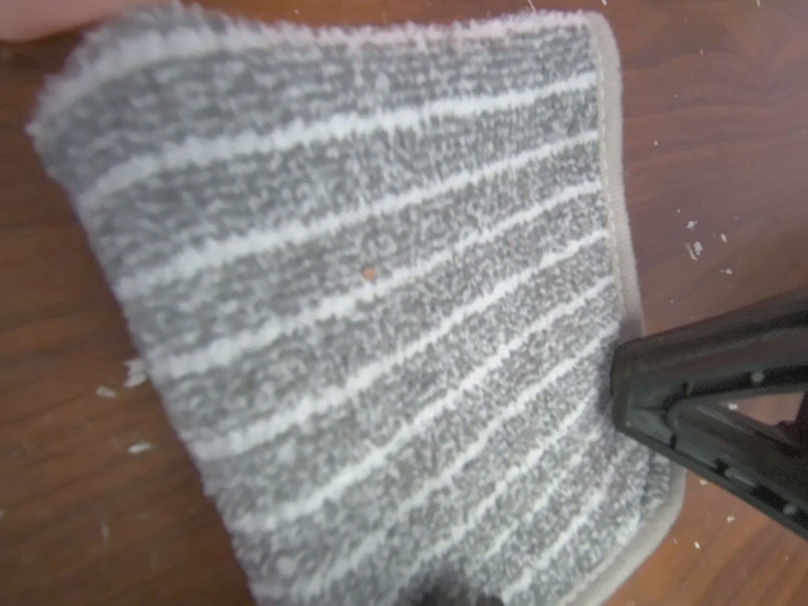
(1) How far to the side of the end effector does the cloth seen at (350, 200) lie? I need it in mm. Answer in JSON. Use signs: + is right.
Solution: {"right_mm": -21}
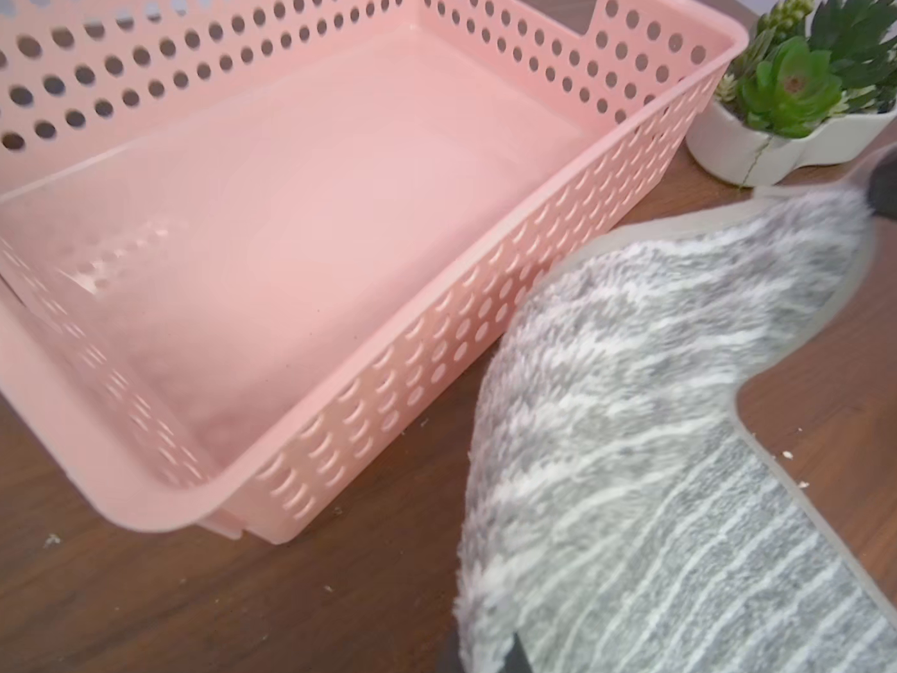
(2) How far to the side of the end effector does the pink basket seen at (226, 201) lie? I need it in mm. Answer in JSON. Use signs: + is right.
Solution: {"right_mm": -140}
